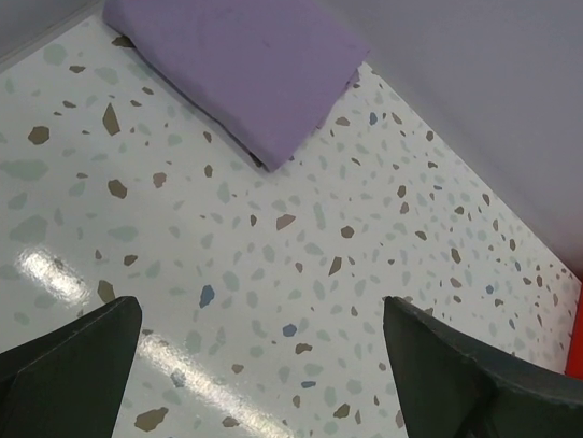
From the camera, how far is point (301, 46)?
0.487 meters

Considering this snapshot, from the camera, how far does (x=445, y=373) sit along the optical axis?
0.093 m

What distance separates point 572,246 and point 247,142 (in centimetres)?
57.4

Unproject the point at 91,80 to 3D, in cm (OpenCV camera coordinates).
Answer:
(-18.4, -12.8, 38.6)

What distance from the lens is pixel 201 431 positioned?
13.17 inches

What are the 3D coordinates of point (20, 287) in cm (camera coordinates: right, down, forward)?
(-20.3, 5.2, 30.6)

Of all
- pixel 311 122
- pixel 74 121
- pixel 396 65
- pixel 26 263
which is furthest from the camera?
pixel 396 65

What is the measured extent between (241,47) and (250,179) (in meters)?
0.141

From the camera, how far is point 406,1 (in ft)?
1.760

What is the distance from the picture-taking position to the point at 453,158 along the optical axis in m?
0.613

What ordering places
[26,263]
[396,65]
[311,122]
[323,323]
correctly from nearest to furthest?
1. [26,263]
2. [323,323]
3. [311,122]
4. [396,65]

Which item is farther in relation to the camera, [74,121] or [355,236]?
[355,236]

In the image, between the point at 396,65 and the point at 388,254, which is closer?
the point at 388,254

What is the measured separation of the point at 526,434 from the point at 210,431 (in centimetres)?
32.6

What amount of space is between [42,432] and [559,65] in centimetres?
60.8

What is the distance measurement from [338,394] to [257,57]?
35.7 centimetres

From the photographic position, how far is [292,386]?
1.261 feet

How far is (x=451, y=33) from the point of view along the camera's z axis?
539mm

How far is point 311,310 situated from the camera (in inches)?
16.58

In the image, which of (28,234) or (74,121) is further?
(74,121)

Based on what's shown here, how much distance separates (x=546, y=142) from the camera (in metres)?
0.581

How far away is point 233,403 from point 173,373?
5.9cm

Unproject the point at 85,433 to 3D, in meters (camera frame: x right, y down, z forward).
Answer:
(-0.053, 0.055, 0.103)
